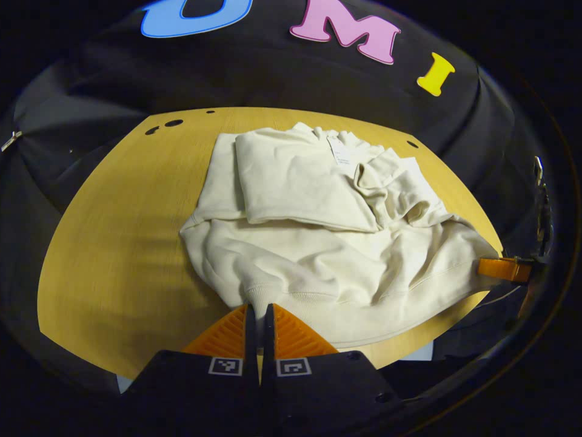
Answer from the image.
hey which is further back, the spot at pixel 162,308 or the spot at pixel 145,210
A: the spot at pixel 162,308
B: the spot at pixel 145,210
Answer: B: the spot at pixel 145,210
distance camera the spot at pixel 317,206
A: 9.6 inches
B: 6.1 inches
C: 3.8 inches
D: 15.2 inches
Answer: A: 9.6 inches
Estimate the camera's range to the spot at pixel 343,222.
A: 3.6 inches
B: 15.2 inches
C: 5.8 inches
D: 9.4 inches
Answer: D: 9.4 inches
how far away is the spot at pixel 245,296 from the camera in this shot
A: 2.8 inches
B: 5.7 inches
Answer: B: 5.7 inches
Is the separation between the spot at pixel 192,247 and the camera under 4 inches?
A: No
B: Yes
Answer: A: No
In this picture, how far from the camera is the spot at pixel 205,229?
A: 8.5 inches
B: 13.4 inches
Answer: A: 8.5 inches
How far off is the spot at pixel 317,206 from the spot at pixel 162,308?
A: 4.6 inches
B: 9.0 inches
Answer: B: 9.0 inches
